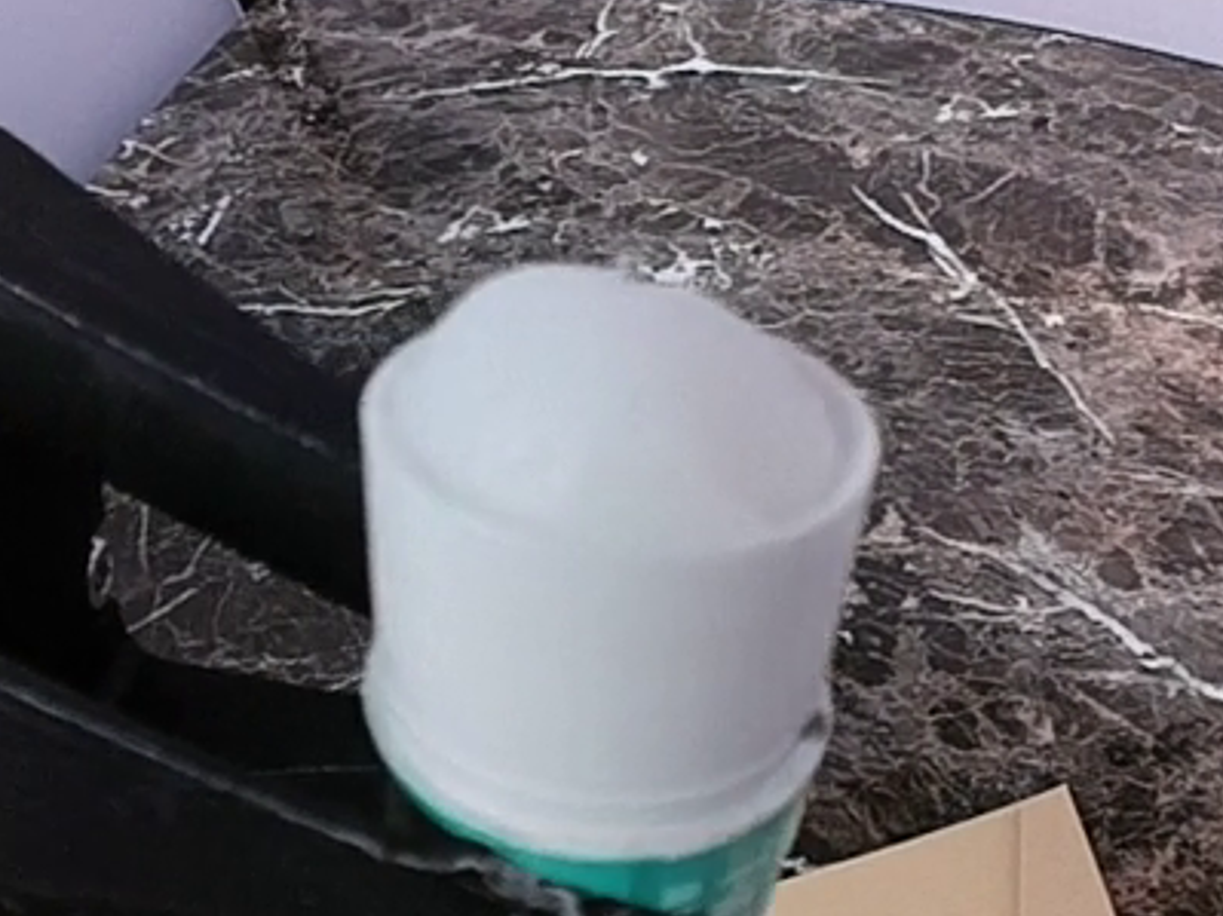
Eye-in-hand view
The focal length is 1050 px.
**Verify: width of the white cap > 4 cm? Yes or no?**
no

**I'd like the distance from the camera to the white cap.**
Relative to the camera, the white cap sits at a depth of 4.0 cm.

